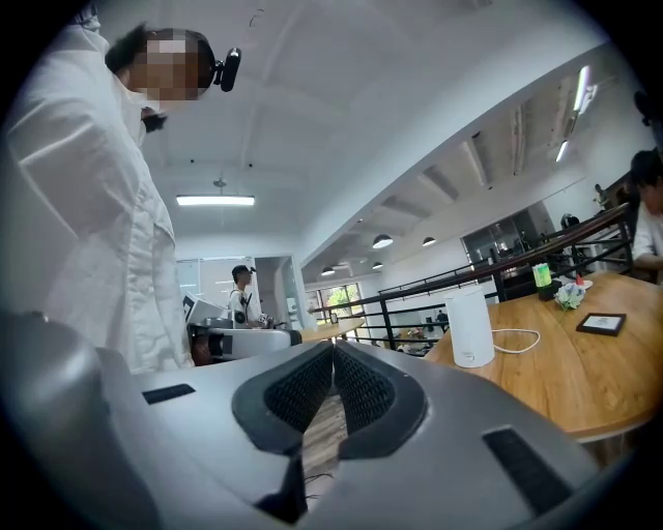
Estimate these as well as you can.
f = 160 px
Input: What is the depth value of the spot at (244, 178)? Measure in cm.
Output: 265.1cm
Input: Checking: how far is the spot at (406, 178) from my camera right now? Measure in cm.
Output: 154.8cm
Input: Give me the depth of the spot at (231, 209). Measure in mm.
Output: 3076mm
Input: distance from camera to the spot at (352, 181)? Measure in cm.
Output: 214.3cm
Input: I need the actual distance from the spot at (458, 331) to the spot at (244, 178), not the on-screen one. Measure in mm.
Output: 3651mm
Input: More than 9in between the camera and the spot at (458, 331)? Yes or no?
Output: yes
